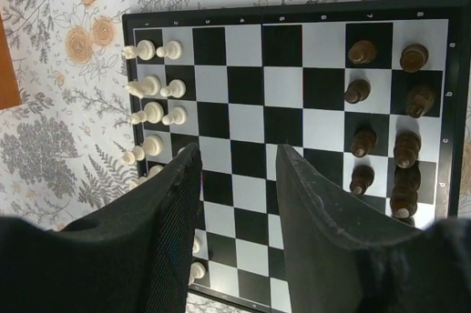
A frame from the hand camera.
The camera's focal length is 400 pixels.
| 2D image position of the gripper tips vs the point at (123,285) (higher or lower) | higher |
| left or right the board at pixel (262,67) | right |
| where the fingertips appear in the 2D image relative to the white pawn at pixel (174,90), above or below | below |
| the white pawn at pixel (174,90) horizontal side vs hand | left |
